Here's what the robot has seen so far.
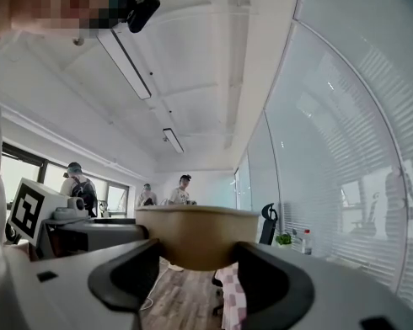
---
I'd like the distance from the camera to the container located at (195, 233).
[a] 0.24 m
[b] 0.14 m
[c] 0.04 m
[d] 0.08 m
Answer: d
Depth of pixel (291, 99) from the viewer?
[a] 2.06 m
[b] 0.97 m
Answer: b
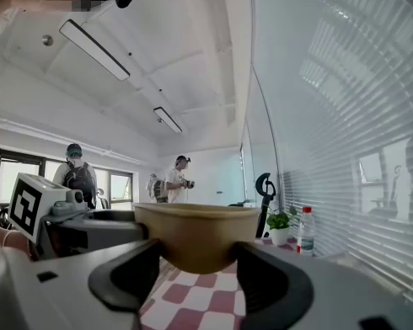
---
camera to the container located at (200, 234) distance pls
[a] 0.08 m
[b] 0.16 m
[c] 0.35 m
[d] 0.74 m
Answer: a
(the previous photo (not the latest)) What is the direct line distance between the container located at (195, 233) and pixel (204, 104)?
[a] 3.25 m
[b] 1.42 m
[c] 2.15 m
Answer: a
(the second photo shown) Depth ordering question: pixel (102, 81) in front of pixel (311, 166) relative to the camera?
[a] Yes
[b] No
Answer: b
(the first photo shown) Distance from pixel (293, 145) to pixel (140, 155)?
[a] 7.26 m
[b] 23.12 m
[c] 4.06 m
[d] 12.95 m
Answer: c
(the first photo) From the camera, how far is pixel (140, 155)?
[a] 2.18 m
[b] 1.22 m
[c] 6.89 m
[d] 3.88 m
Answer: d
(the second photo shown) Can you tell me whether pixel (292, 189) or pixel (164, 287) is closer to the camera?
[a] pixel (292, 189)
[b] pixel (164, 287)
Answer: b
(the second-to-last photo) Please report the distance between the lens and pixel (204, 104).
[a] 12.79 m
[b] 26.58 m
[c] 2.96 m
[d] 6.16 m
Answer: c
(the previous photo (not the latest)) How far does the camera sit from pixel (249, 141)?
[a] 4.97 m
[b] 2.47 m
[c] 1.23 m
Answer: b
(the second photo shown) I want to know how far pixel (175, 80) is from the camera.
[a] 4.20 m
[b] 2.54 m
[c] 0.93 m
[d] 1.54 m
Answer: b
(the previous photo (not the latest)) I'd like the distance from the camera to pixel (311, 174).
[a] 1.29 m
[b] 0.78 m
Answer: b
